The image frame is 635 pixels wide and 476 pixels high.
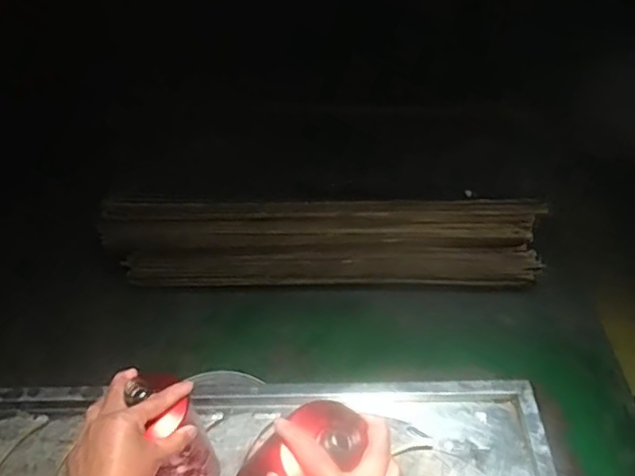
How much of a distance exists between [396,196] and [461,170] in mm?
193

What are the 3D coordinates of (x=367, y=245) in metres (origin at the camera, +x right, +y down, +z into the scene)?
(0.147, 0.022, 1.723)

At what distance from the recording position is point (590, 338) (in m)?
1.678

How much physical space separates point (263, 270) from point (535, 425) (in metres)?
1.100

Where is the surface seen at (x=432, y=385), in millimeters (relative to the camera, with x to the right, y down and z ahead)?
(159, 206, 817)

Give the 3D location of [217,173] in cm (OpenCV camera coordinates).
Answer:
(-28.6, -18.4, 170.6)

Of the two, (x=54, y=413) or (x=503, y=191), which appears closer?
(x=54, y=413)

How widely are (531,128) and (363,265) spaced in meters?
0.603

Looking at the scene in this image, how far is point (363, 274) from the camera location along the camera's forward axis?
5.808 ft

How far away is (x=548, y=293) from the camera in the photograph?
1.754 meters

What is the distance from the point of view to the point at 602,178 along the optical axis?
5.075 ft

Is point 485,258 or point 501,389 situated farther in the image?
point 485,258

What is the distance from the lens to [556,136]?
1520 millimetres

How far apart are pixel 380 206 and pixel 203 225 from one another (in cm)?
49.8

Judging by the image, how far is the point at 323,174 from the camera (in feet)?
5.525

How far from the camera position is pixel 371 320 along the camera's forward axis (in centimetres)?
180.4

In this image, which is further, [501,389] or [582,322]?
[582,322]

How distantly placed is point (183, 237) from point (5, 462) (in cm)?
97.2

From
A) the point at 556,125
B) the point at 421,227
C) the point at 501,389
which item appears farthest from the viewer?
the point at 421,227

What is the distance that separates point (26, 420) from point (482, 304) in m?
1.331

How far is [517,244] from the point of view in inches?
66.15

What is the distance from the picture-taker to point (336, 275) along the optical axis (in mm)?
1772

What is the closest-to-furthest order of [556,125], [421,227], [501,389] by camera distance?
[501,389] → [556,125] → [421,227]
